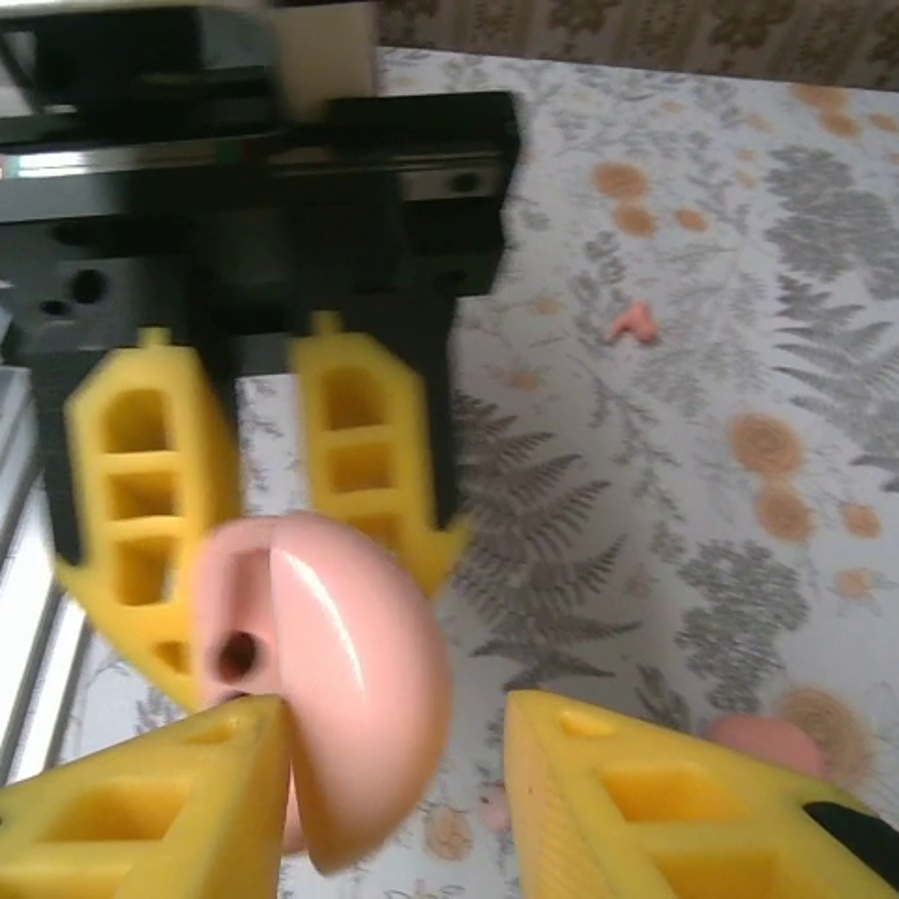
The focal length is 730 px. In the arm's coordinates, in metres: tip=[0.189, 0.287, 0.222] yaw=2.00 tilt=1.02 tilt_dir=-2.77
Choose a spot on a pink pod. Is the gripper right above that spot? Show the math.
Pink pod: at (306, 613)
Spot straight below the gripper: (398, 727)
Gap right in the picture ≈ -0.012 m
Gap up in the picture ≈ 0.012 m
Picture right, in the arm's axes = (cos(yaw), sin(yaw)) = (cos(2.00), sin(2.00)) = (-0.416, 0.909)
Picture up, in the arm's axes = (-sin(yaw), cos(yaw)) = (-0.909, -0.416)
Move = gap right × picture right + gap up × picture up = -0.012 × (-0.416, 0.909) + 0.012 × (-0.909, -0.416) = (-0.006, -0.016) m
Goal = tip + move = (0.189, 0.287) + (-0.006, -0.016) = (0.183, 0.271) m
Distance to move = √((-0.006)² + (-0.016)²) = 0.017 m
Lined up (within 0.02 m)? 0.017 < 0.02, so yes
